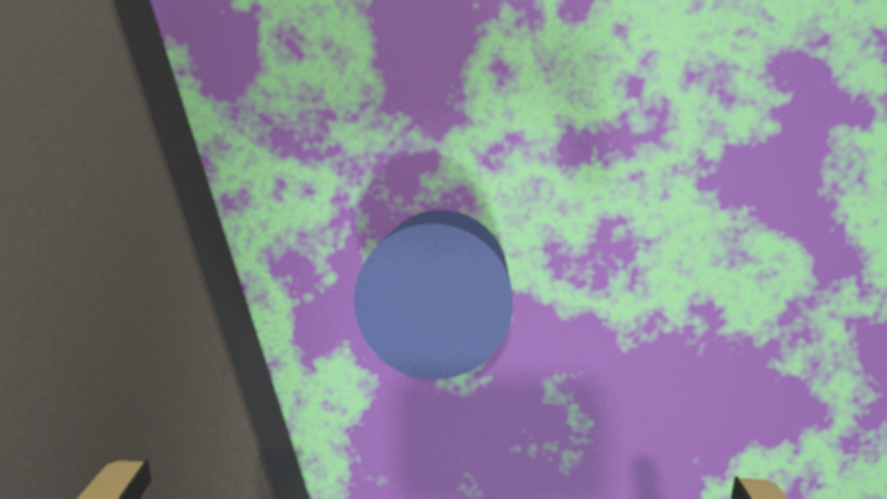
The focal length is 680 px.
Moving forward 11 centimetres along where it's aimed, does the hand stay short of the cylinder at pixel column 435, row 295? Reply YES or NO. NO.
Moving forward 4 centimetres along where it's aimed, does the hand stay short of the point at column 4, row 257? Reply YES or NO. YES.
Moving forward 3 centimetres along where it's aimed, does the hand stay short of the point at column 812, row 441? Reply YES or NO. YES.
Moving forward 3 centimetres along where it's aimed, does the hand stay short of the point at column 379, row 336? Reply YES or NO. YES.
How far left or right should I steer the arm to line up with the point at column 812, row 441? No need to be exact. Right 11 centimetres.
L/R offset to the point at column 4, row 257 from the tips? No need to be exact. Left 12 centimetres.
